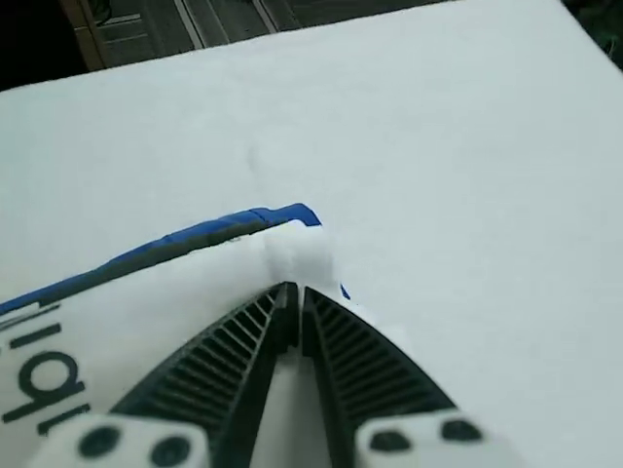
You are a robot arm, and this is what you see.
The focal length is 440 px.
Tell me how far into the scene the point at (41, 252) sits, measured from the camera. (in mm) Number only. 194
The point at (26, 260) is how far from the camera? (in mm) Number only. 192
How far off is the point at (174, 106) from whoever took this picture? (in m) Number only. 0.236
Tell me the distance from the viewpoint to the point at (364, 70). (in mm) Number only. 260
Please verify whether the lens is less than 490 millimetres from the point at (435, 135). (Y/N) Y
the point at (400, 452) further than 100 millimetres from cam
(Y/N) N
